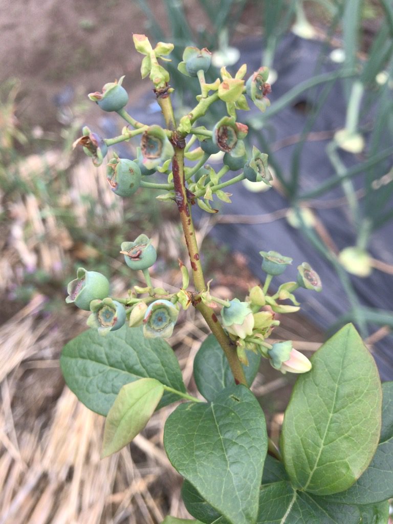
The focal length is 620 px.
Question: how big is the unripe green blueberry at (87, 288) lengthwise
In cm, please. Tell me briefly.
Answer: It's 1.1 cm long.

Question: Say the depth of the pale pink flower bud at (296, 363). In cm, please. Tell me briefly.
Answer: The camera is 16.2 cm from the pale pink flower bud at (296, 363).

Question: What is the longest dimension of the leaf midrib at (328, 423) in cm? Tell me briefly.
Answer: Around 4.3 cm long.

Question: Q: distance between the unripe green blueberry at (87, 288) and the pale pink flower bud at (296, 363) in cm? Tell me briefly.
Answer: Best guess: 5.7 cm.

